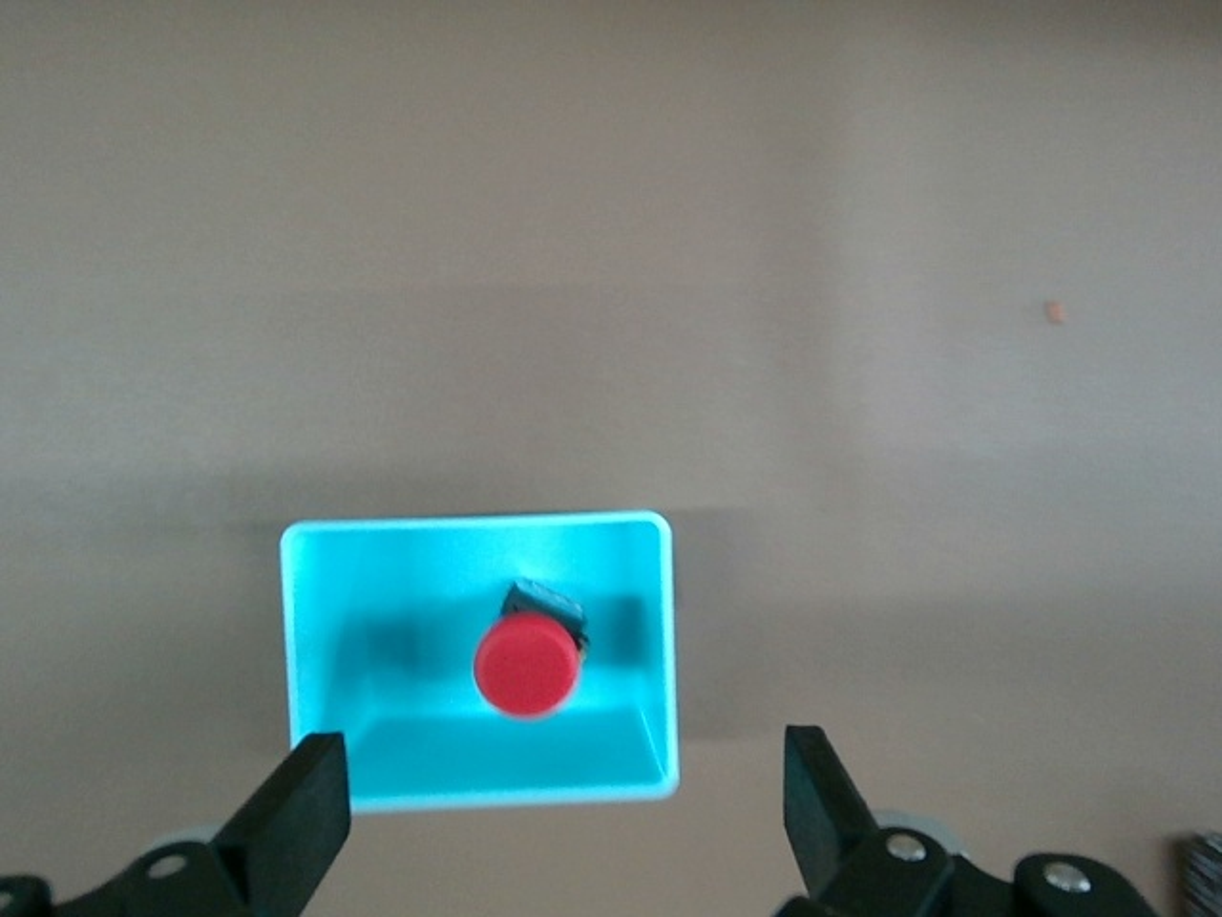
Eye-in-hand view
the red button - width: 3.5 centimetres
